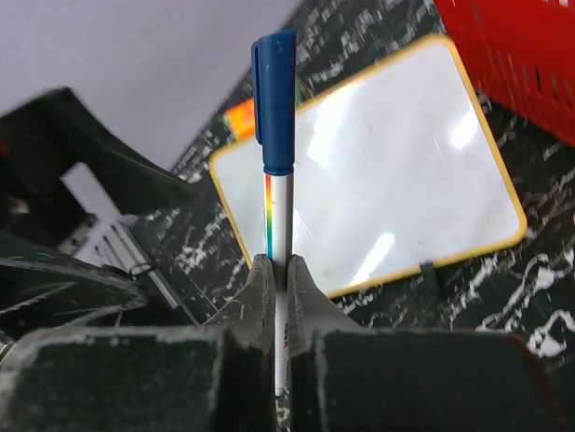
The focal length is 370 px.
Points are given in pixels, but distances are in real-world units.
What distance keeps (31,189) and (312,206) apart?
0.871ft

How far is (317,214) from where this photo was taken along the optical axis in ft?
1.355

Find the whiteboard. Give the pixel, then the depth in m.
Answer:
[377, 168], 0.380 m

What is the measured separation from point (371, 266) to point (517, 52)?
0.243 m

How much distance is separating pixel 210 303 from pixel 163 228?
0.744ft

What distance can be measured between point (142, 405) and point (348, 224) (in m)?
0.379

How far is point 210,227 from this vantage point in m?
0.628

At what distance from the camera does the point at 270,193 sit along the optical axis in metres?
0.128

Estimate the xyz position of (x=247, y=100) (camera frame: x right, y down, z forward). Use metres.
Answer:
(-0.082, -0.239, 0.753)

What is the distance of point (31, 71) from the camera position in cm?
61.0

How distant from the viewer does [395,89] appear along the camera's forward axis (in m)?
0.358

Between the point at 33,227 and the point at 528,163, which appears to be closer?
the point at 33,227

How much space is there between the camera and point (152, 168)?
0.844 feet

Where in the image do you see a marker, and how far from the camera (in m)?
[275,190], 0.126 m

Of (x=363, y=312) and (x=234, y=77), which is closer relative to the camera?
(x=363, y=312)

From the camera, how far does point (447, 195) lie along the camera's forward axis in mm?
357

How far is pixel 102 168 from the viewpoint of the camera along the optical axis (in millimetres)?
262

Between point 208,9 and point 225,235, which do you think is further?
point 208,9

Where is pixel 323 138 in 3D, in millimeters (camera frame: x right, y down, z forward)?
(39, -84, 397)
